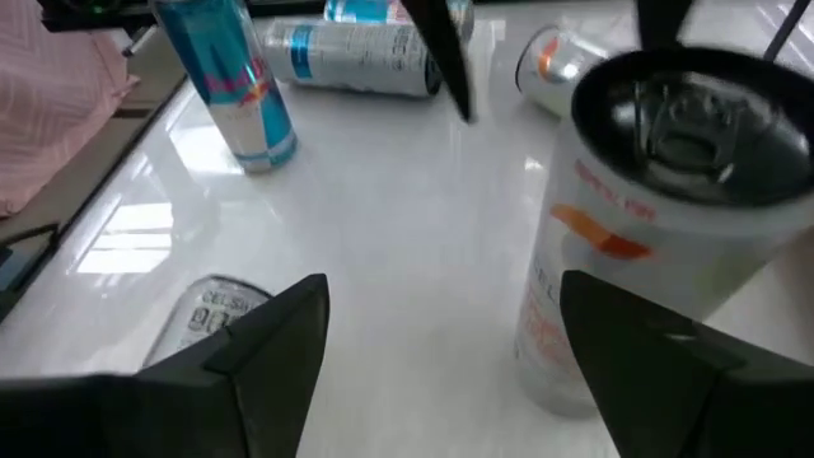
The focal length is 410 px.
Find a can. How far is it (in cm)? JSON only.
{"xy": [207, 26], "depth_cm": 24.0}
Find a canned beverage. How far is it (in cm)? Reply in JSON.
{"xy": [679, 197], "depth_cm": 8.5}
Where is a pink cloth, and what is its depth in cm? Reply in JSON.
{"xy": [66, 82], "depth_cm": 179.3}
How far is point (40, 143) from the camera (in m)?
1.692
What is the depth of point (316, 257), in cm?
27.2
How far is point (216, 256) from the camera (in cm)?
28.4
